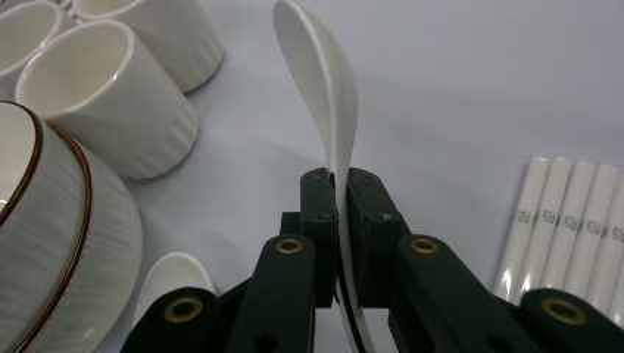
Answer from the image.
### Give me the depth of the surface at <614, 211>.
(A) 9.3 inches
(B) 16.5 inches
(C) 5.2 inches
C

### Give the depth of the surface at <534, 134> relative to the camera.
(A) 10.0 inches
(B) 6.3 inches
B

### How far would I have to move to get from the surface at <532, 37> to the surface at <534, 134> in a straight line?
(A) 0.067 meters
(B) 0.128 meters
A

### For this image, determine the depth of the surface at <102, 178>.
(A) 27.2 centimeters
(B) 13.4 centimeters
B

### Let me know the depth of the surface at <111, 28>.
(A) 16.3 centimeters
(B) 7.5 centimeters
A

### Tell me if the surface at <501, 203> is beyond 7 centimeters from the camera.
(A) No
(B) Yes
B

